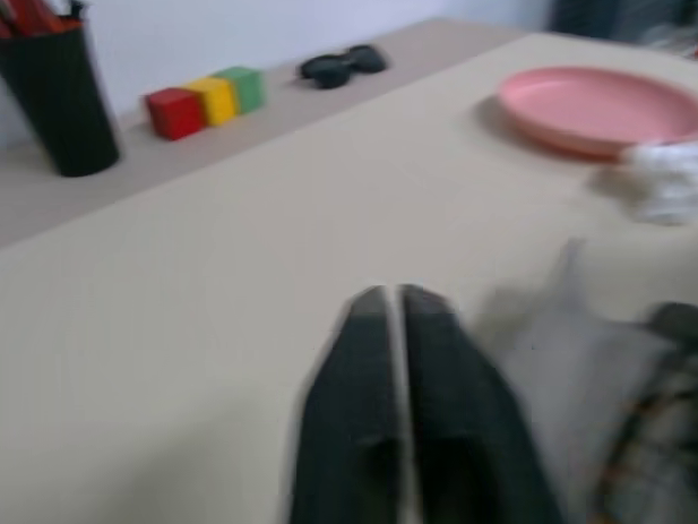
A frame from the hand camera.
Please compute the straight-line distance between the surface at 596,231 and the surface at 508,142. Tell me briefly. 14.6 centimetres
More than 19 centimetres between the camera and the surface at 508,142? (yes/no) yes
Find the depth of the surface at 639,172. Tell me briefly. Depth: 32.3 centimetres.
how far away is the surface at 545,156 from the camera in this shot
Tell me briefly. 39.5 centimetres from the camera.
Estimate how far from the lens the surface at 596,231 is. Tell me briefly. Depth: 30.8 centimetres.
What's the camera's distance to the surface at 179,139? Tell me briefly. Approximately 45.9 centimetres.
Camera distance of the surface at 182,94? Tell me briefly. 45.7 centimetres or so.
